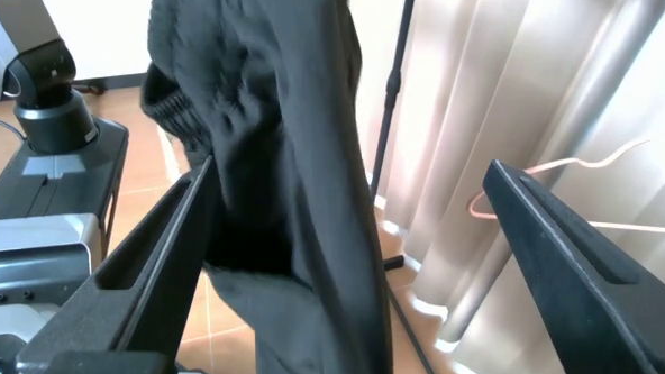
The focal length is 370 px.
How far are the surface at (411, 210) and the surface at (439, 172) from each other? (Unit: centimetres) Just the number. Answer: 35.9
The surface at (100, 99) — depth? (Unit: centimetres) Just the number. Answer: 233.3
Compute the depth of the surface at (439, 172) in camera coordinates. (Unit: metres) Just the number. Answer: 1.137
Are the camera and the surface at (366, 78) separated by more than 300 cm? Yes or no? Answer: no
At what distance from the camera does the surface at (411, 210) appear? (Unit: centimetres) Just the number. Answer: 146.7
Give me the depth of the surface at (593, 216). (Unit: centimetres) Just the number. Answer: 66.9
